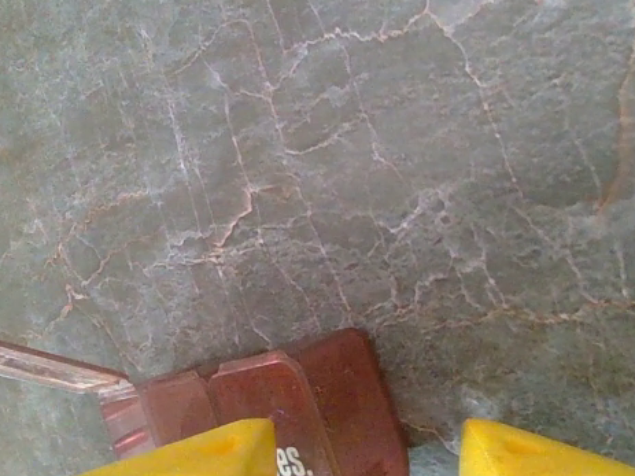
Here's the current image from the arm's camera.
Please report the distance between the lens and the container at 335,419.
96 millimeters.
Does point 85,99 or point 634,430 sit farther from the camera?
Point 85,99.
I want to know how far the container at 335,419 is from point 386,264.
30 millimeters.
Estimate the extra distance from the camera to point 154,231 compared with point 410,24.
64 millimeters.
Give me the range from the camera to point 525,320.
87 millimeters.
